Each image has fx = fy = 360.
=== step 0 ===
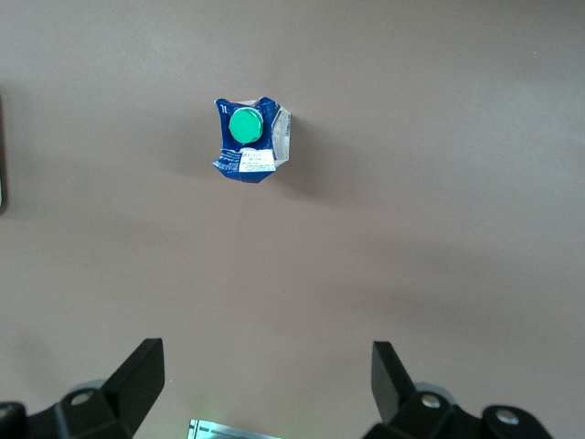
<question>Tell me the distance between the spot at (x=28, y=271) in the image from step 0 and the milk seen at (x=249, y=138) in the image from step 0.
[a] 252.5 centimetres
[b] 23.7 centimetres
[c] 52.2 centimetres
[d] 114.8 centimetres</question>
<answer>c</answer>
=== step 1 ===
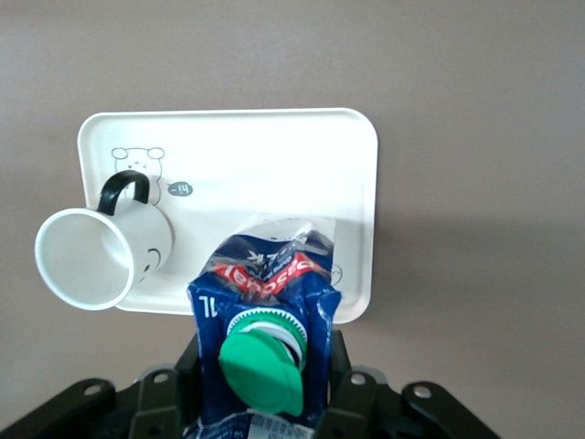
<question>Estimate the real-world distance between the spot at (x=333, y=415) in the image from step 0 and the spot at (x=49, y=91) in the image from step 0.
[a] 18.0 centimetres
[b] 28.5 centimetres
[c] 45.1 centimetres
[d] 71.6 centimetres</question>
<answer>d</answer>
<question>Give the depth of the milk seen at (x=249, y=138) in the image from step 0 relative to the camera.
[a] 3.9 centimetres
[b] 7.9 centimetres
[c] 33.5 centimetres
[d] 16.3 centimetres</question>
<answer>c</answer>
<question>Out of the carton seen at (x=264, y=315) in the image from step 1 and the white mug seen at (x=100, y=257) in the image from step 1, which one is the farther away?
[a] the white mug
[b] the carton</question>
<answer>a</answer>
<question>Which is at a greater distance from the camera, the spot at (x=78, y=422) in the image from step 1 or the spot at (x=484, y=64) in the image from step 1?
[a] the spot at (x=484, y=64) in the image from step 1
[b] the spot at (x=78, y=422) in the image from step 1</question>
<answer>a</answer>
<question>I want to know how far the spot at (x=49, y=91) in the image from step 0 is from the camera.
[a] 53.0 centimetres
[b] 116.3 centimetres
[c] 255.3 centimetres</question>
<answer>a</answer>
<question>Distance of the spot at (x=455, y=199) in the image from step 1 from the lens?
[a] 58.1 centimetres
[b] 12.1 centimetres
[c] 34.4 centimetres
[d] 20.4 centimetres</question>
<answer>c</answer>
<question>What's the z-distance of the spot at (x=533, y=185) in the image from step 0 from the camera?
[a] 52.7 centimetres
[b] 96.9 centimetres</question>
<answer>a</answer>
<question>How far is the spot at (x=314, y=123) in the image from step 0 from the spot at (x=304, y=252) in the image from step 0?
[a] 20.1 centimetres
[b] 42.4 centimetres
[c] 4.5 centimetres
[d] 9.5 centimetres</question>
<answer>a</answer>
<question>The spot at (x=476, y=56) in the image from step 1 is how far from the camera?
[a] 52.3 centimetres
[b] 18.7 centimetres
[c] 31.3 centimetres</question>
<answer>c</answer>
